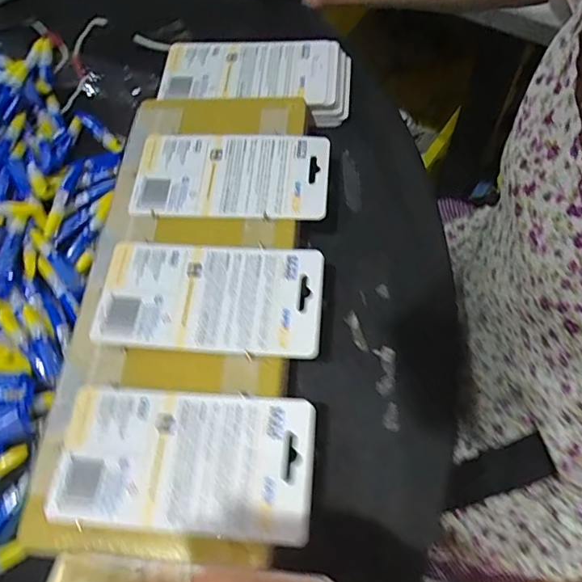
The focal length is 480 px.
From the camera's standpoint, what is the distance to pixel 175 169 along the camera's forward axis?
44.0 centimetres

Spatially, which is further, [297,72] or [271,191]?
[297,72]

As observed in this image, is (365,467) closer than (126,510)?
No

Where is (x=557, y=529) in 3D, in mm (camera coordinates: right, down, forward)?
(190, 170, 341)

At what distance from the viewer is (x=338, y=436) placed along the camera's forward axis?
358 mm

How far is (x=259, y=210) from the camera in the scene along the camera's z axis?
410 mm

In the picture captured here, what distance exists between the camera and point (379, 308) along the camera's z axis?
400 millimetres

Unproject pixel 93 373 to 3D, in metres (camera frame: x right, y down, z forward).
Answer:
(-0.145, 0.061, 0.351)

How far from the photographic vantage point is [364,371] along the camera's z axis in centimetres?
37.7

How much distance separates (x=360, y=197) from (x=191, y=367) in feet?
0.75

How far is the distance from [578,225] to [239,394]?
22.9 centimetres

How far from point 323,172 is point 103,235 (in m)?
0.20

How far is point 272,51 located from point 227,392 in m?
0.38

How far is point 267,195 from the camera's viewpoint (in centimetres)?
41.6

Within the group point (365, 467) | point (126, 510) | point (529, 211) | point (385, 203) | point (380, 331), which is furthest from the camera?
point (385, 203)

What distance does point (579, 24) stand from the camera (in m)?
0.24

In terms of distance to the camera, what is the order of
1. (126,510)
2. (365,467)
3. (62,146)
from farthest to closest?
1. (62,146)
2. (365,467)
3. (126,510)

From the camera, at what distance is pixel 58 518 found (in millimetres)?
308

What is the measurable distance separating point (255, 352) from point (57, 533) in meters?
0.17

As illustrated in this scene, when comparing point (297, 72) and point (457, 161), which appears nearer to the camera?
point (297, 72)

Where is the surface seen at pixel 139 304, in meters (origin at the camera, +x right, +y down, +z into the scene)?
(-0.117, 0.010, 0.372)

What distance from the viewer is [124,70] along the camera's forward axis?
571mm

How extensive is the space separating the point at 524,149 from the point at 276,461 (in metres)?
0.23
